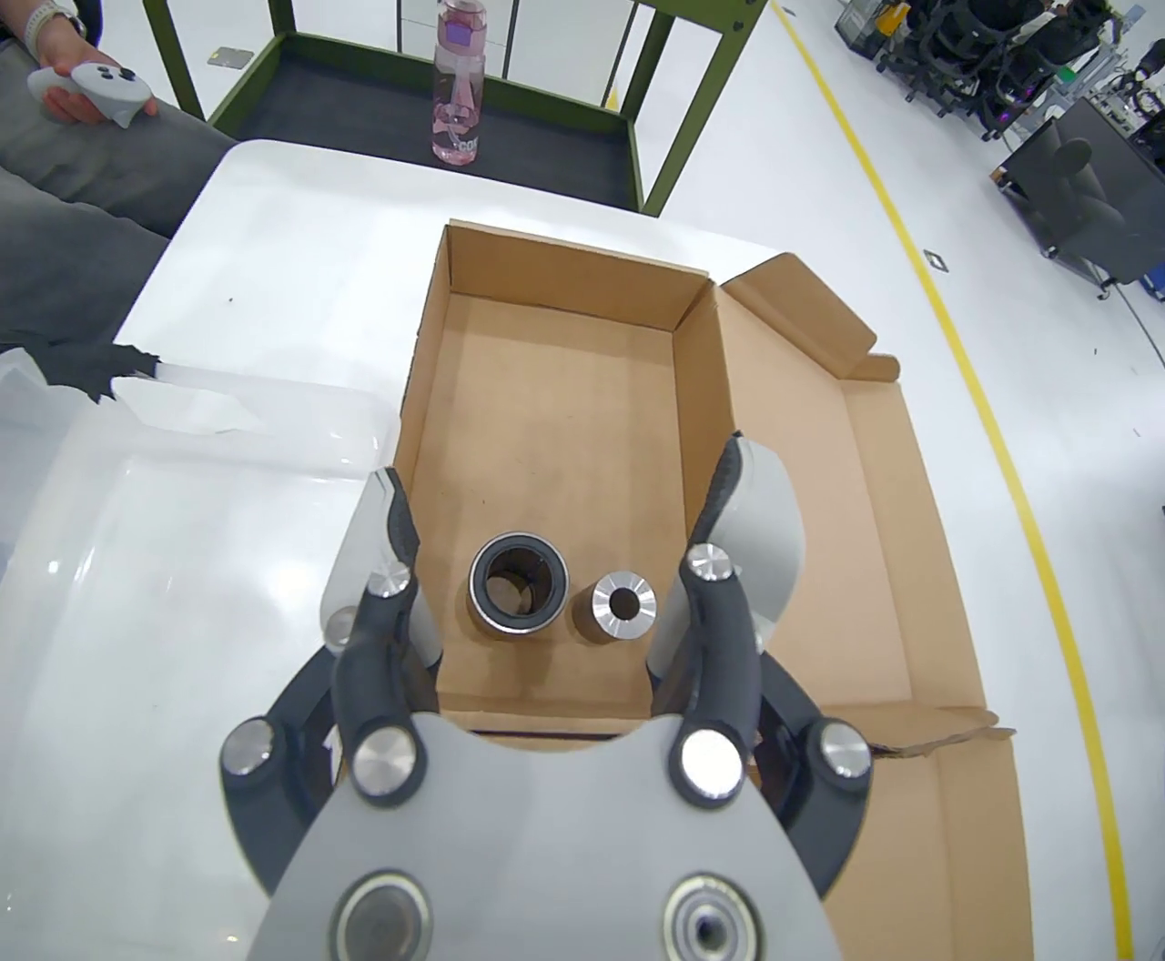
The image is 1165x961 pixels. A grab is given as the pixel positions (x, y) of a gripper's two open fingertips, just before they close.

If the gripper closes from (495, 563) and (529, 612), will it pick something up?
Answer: No

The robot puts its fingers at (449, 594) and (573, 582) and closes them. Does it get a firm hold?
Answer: Yes

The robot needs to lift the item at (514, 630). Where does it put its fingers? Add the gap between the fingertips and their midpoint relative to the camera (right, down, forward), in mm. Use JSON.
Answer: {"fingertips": [[471, 536], [554, 638]], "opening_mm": 74, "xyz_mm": [-33, 70, 248]}

